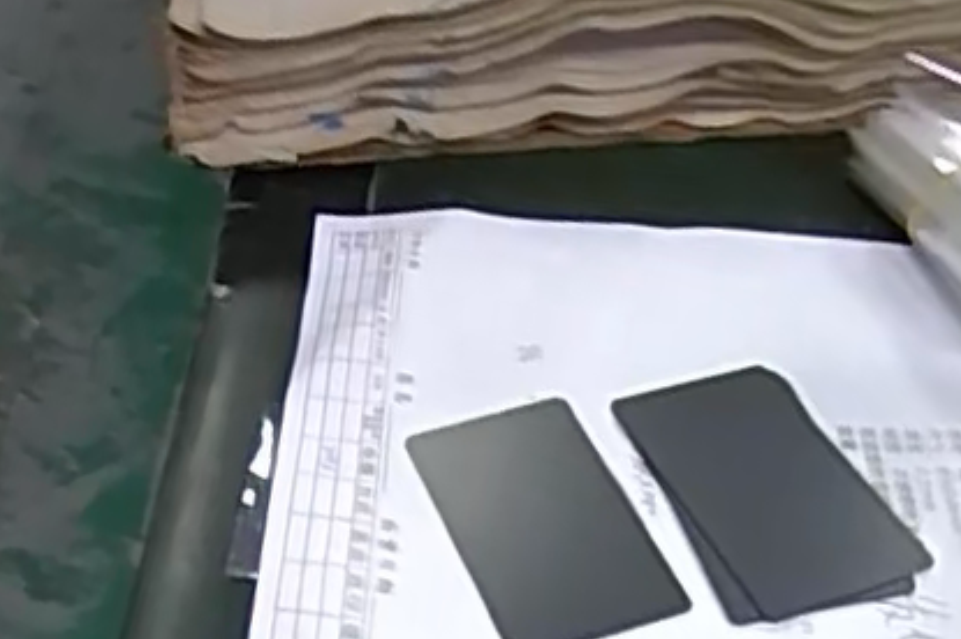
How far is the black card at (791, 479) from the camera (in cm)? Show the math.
Edges: (710, 375), (840, 607)
Actual size ≈ 7.8 cm
Size in the image = sqrt((840 - 710)^2 + (607 - 375)^2) = 266 px
Focal length ≈ 1410 px
Distance = focal length * actual size / size in the image = 1410 * 7.8 / 266 = 41.3 cm
